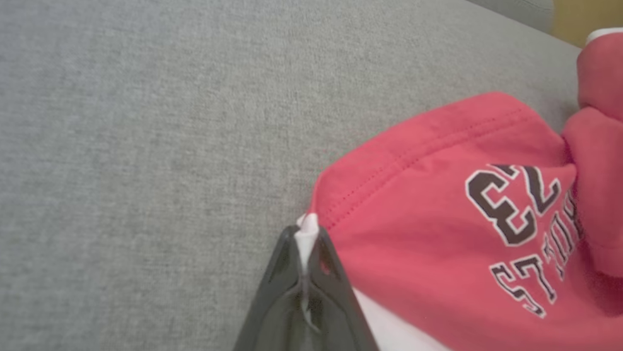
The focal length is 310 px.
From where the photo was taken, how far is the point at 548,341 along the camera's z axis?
0.301ft

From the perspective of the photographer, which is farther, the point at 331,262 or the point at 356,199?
the point at 356,199

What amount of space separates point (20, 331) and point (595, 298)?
19.9 centimetres

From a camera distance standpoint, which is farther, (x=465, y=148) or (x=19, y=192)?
(x=465, y=148)

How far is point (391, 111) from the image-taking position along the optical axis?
0.488ft

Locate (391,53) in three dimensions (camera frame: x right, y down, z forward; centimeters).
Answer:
(4.3, -6.6, 17.5)

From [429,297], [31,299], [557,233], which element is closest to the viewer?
[31,299]

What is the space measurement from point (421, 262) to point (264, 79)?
0.095 metres

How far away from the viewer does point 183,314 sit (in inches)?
3.18

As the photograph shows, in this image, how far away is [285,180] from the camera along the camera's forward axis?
0.368 ft

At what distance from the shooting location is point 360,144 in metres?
0.132

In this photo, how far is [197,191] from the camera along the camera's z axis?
100 mm

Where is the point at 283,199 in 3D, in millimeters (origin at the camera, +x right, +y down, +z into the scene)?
(-10, 9, 108)

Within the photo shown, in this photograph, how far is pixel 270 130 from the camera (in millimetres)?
121

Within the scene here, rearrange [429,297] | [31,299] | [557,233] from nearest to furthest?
[31,299] < [429,297] < [557,233]

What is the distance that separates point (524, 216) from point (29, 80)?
0.180m

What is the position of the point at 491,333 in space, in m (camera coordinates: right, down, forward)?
(0.057, 0.049, 0.092)

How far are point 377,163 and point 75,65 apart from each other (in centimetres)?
11.7

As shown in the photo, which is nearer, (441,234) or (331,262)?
(331,262)

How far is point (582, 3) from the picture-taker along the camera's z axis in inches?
20.83

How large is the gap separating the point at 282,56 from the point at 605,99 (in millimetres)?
167

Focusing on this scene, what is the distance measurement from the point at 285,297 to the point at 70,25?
0.436 feet

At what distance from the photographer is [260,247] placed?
3.81 inches
